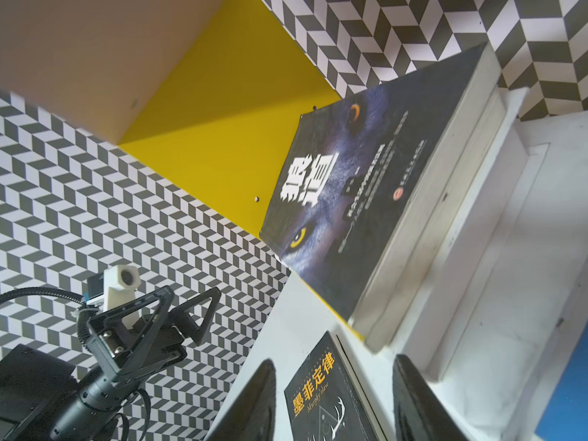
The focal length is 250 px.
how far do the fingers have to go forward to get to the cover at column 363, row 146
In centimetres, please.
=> ~12.6 centimetres
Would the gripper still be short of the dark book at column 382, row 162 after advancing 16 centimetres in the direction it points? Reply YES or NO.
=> NO
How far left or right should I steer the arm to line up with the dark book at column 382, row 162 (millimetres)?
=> 47 millimetres right
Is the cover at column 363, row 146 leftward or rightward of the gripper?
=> Right
